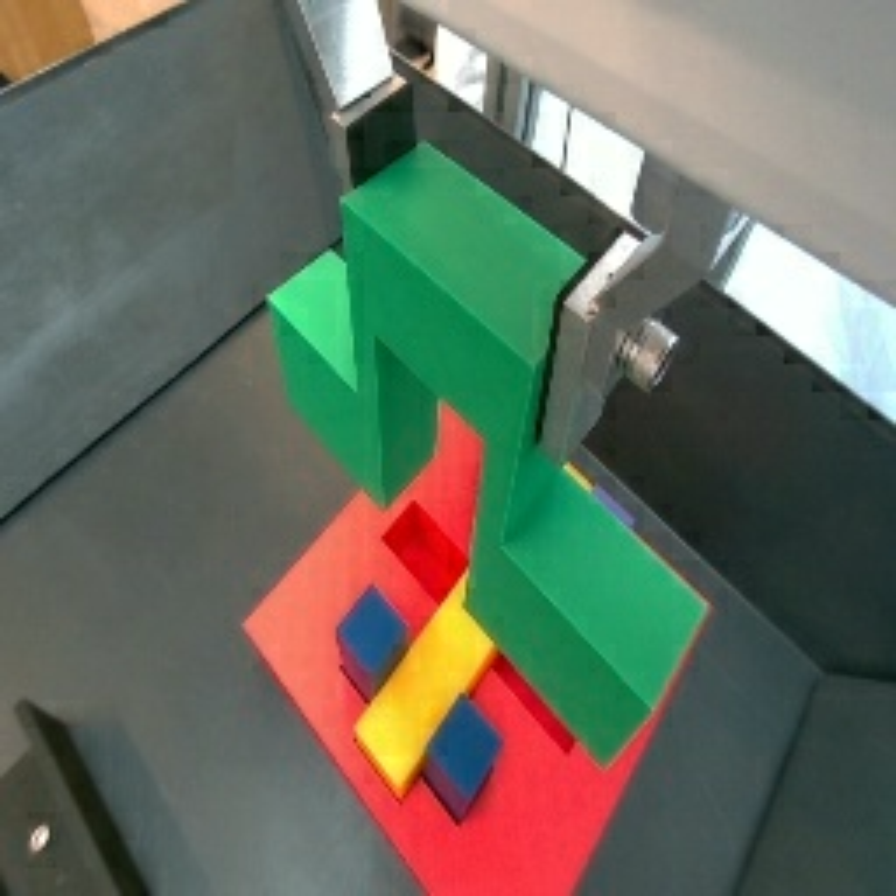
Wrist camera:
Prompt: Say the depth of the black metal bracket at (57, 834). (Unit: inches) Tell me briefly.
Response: 13.7 inches from the camera.

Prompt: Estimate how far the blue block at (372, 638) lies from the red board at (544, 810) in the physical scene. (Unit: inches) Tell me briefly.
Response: About 5.1 inches, straight-line.

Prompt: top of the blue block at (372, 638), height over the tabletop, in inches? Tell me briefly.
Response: It reaches 4.3 inches.

